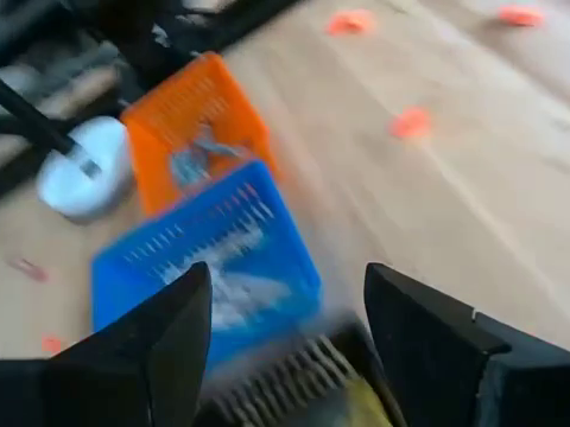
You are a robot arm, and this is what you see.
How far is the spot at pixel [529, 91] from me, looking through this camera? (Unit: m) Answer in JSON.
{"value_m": 0.28}
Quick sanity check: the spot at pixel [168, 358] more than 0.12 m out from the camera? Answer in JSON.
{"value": false}
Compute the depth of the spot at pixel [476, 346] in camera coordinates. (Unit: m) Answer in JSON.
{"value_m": 0.06}
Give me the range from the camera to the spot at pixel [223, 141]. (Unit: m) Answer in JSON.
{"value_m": 0.37}
